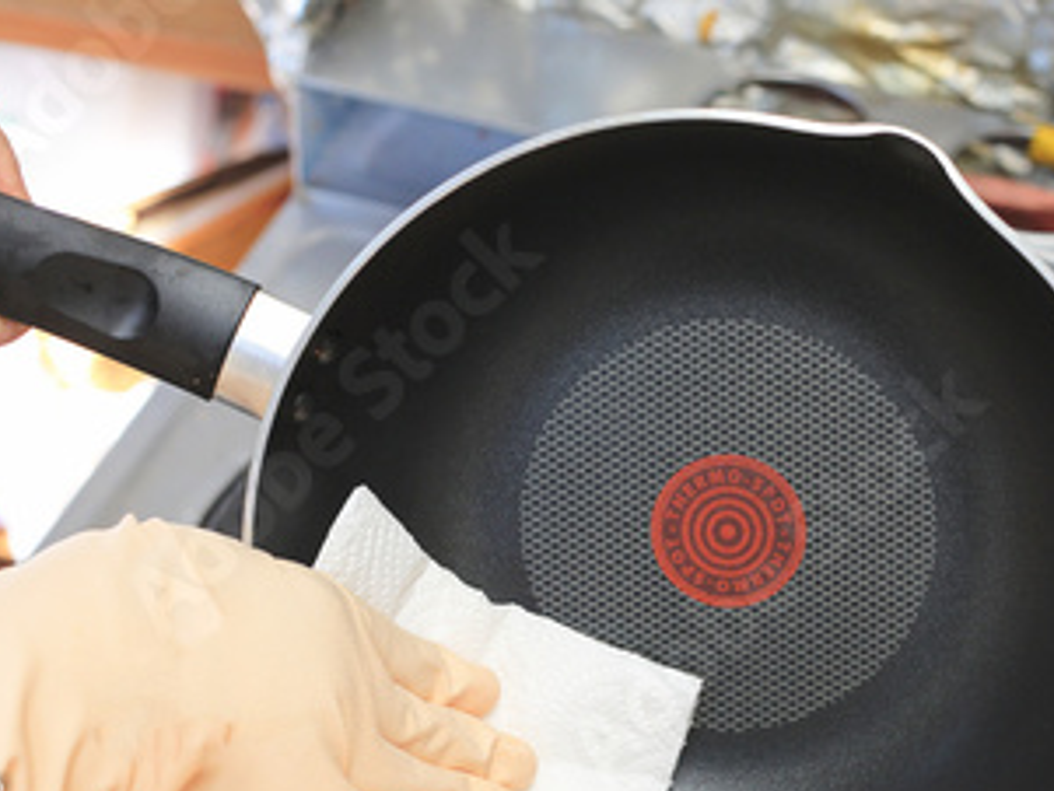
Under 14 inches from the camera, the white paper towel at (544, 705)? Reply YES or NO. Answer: NO
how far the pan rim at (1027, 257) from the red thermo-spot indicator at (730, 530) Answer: ~5.3 inches
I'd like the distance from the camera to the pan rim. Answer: Its depth is about 29.1 inches.
